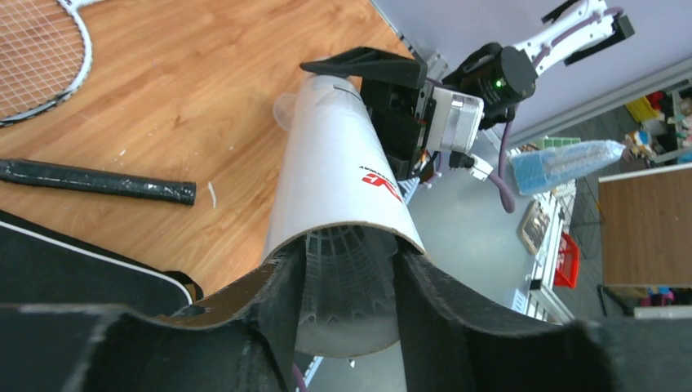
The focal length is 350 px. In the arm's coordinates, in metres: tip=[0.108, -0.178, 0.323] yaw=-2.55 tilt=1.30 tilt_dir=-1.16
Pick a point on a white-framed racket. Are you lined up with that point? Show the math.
White-framed racket: at (44, 34)
Going straight down, the gripper lands at: (349, 240)
Offset right in the image ≈ -0.197 m
Offset up in the image ≈ 0.260 m
Image right, in the arm's axes = (cos(yaw), sin(yaw)) = (cos(-2.55), sin(-2.55)) = (-0.830, -0.558)
Image up, in the arm's axes = (-sin(yaw), cos(yaw)) = (0.558, -0.830)
Move = offset right × image right + offset up × image up = -0.197 × (-0.830, -0.558) + 0.260 × (0.558, -0.830) = (0.309, -0.106) m
Target = tip + move = (0.108, -0.178) + (0.309, -0.106) = (0.417, -0.284) m
Distance to move = √(0.309² + (-0.106)²) = 0.327 m
Lined up (within 0.02 m)? 0.327 ≥ 0.02, so no
